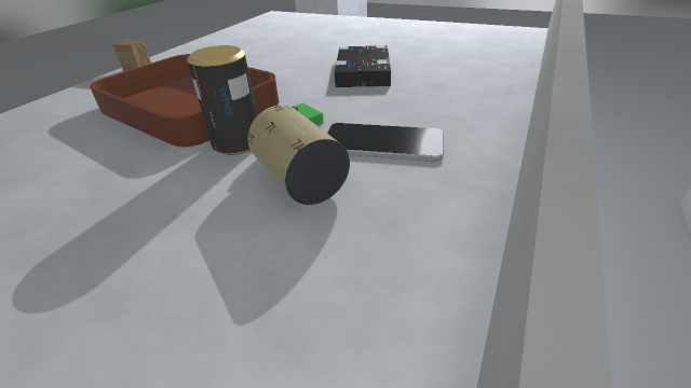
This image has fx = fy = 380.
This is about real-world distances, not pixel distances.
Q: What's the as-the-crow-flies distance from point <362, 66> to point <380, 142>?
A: About 0.242 m
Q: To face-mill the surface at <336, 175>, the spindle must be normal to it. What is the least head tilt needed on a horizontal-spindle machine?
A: About 0 deg
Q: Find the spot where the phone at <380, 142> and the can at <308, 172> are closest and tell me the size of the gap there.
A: About 0.022 m
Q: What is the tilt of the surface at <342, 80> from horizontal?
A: About 90 deg
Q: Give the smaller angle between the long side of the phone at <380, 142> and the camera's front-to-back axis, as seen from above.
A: About 76 deg
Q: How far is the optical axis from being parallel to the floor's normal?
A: About 53 deg
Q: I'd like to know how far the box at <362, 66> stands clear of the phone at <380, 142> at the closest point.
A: About 0.152 m
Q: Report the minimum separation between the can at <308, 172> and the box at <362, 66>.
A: About 0.222 m
